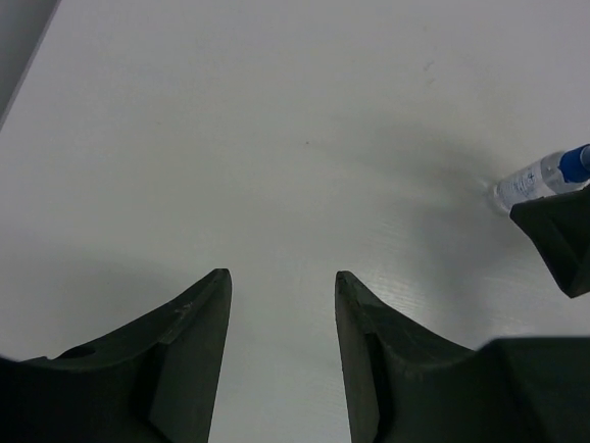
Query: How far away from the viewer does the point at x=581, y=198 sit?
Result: ~21.9 centimeters
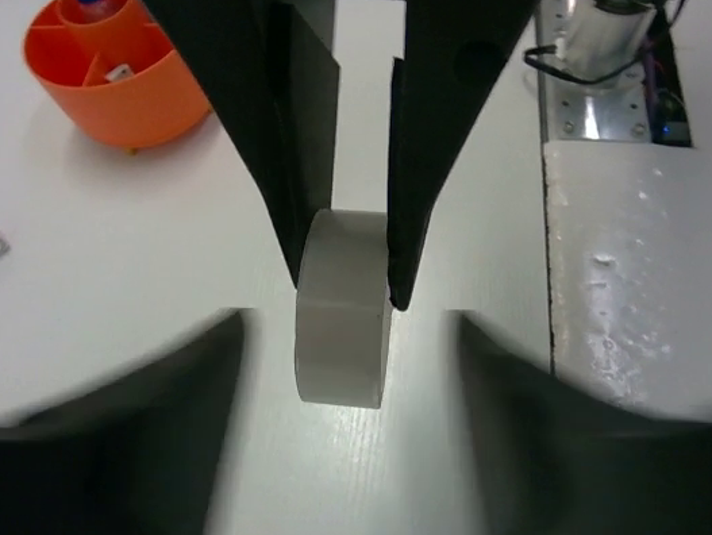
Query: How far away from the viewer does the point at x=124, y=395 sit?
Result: ~8.7 centimeters
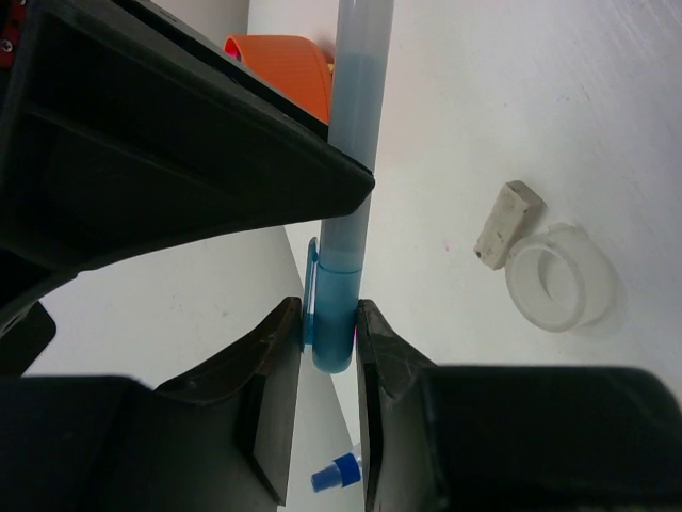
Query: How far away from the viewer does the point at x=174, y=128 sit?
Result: ~9.5 centimeters
